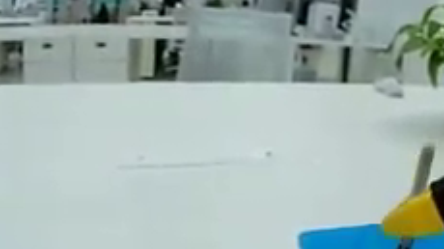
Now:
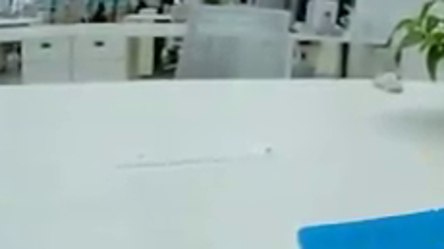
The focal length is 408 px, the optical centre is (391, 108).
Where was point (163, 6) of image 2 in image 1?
[164, 8]
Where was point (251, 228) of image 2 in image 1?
[251, 232]
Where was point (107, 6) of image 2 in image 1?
[109, 7]
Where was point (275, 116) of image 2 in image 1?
[275, 120]
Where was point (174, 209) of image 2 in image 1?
[174, 211]
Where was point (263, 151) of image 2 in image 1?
[264, 155]
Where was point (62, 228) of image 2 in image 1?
[62, 229]
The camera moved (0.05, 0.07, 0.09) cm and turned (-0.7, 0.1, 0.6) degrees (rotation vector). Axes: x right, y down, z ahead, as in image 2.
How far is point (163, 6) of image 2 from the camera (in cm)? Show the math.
Same point in image 1: (164, 8)
Lens distortion: too large to triangulate
Depth ≈ 425.8 cm
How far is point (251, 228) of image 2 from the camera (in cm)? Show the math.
Same point in image 1: (251, 232)
Lens distortion: too large to triangulate
Depth ≈ 38.9 cm
